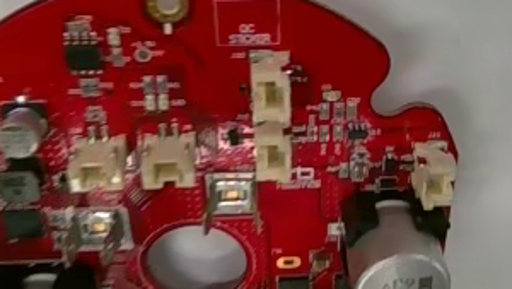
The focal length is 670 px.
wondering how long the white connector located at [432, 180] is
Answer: 0.4 inches
